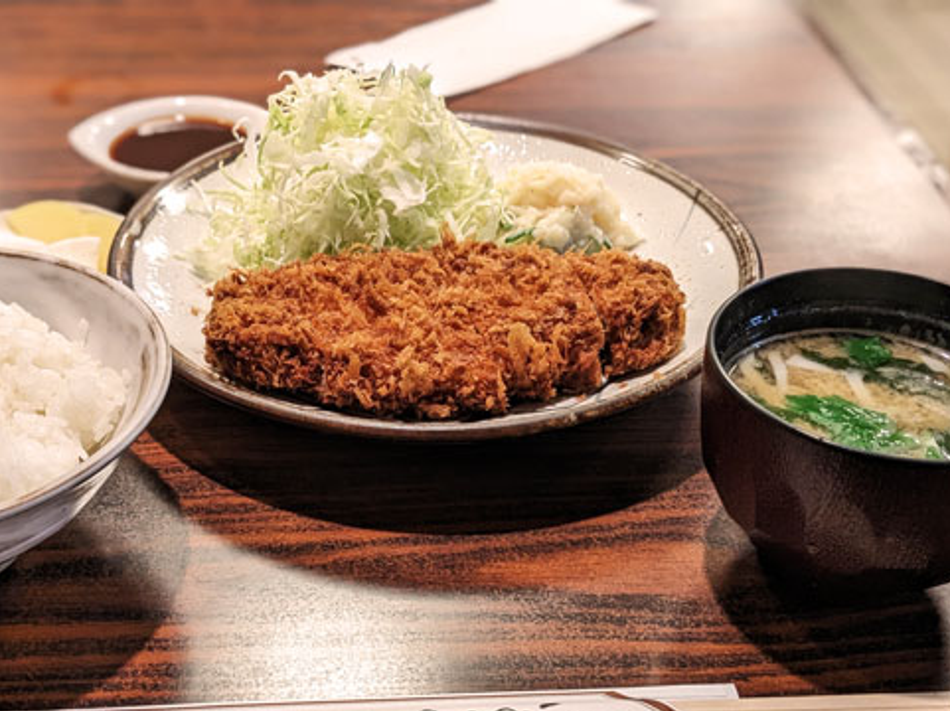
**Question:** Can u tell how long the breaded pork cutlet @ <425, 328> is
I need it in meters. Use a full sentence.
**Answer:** The longest side of the breaded pork cutlet @ <425, 328> is approximately 0.144 meters.

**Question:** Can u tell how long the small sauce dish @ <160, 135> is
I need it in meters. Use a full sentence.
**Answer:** The longest side of the small sauce dish @ <160, 135> is approximately 0.077 meters.

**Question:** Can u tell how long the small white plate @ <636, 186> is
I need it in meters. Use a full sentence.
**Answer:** The longest side of the small white plate @ <636, 186> is approximately 0.217 meters.

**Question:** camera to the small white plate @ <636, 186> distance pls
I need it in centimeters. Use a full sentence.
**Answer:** Looking through the camera, the small white plate @ <636, 186> is about 59.8 centimeters away.

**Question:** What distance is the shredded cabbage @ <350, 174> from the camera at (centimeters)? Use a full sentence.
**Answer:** The shredded cabbage @ <350, 174> appears at a camera distance of 56.1 centimeters.

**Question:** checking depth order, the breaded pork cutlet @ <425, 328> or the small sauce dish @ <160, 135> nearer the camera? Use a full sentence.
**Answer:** Between the breaded pork cutlet @ <425, 328> and the small sauce dish @ <160, 135>, the one more in the foreground is the breaded pork cutlet.

